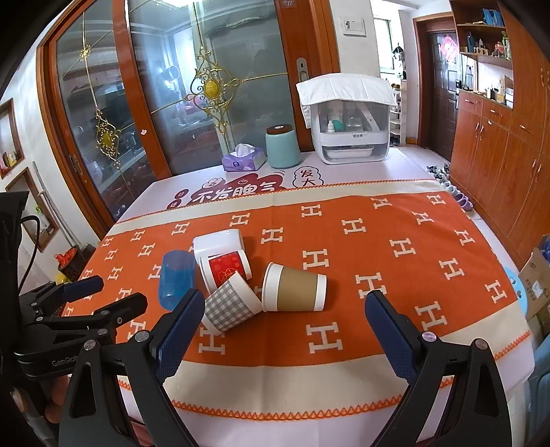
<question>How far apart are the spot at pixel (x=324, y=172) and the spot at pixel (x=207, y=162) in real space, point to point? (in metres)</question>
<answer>0.545</answer>
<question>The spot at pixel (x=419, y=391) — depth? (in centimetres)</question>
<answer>4.4</answer>
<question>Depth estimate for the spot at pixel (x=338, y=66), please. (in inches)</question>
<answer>22.4</answer>
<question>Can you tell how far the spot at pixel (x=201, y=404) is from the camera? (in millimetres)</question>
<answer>213</answer>
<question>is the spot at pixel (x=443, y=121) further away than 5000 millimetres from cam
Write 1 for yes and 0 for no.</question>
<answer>0</answer>
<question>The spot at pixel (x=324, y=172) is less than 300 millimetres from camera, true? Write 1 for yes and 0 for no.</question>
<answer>0</answer>
